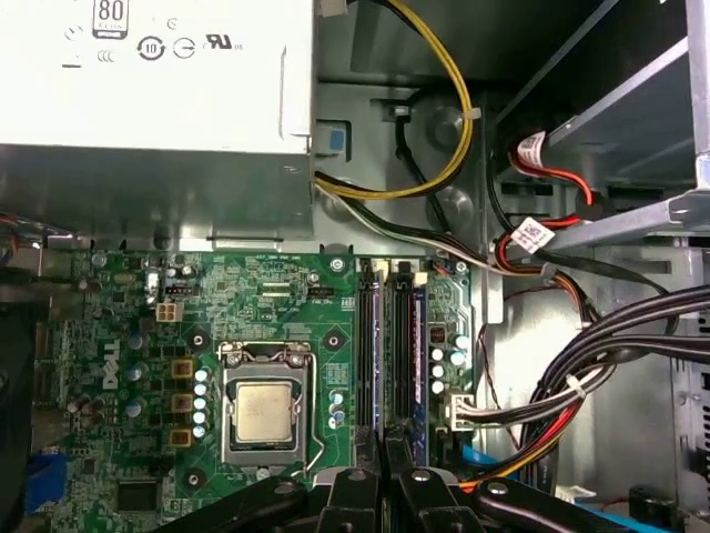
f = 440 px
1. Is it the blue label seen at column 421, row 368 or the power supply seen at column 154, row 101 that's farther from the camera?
the blue label
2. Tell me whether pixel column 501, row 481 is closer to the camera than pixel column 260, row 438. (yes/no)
yes
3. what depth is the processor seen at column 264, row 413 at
23.7 cm
